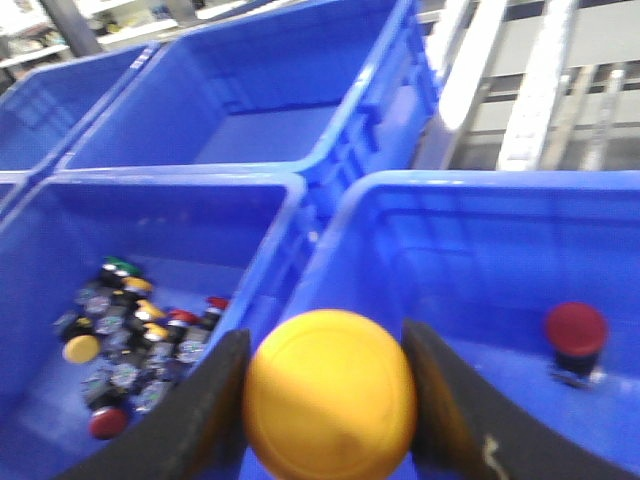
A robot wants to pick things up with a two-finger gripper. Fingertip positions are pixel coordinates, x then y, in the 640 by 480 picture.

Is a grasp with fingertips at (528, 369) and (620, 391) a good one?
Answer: No

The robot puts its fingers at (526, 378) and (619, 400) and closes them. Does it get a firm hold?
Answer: No

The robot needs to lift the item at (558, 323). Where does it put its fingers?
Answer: [[531, 344], [625, 347]]

